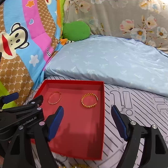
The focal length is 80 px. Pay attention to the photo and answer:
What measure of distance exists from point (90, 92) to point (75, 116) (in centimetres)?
10.8

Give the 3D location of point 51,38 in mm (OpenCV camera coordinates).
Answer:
(-226, -311, 446)

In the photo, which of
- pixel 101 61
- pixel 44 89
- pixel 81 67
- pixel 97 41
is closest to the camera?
pixel 44 89

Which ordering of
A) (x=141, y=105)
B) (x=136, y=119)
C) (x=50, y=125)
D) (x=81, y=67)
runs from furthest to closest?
(x=81, y=67) → (x=141, y=105) → (x=136, y=119) → (x=50, y=125)

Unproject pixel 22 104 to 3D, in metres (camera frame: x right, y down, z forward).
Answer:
(-0.287, 0.091, 0.284)

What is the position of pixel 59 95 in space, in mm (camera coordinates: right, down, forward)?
(-96, 45, 306)

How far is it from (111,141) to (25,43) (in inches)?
22.17

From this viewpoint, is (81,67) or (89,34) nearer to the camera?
(81,67)

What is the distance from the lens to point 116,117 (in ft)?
0.291

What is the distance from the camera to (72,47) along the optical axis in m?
0.612

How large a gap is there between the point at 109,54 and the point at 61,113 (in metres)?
0.477

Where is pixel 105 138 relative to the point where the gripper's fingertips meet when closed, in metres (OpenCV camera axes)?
(0.051, 0.107, 0.050)

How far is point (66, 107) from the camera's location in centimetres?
26.4

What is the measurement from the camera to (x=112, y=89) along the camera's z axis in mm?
304

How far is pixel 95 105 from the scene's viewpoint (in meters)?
0.260

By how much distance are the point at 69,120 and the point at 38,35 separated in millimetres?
504

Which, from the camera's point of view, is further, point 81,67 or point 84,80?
point 81,67

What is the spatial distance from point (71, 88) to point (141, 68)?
0.381 m

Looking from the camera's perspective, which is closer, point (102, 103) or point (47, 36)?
point (102, 103)

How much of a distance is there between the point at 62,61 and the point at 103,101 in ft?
1.087

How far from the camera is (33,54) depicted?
0.333 meters

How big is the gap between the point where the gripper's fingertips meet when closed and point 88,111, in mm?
128

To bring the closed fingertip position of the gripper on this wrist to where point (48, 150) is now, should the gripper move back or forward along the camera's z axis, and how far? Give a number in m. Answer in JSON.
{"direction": "back", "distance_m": 0.087}

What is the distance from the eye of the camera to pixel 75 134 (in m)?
0.193

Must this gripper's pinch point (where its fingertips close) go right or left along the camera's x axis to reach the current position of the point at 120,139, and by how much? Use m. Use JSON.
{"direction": "right", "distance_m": 0.094}

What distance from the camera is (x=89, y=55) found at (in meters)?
0.470

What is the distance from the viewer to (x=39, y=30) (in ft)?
1.220
